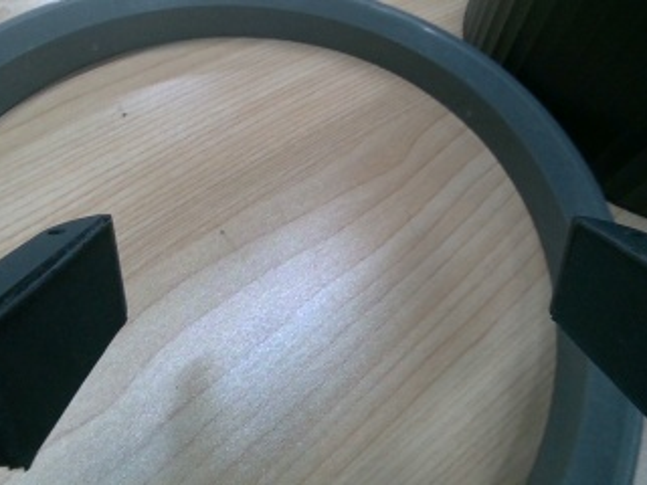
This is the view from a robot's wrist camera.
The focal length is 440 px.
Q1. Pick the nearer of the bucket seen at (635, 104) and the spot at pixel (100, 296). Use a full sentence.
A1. From the camera's viewpoint, the closer of the bucket seen at (635, 104) and the spot at pixel (100, 296) is the spot at pixel (100, 296).

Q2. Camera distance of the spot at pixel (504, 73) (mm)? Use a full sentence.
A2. The camera is separated from the spot at pixel (504, 73) by 171 millimeters.

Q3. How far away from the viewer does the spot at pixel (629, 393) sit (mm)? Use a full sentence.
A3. Looking through the camera, the spot at pixel (629, 393) is about 75 millimeters away.

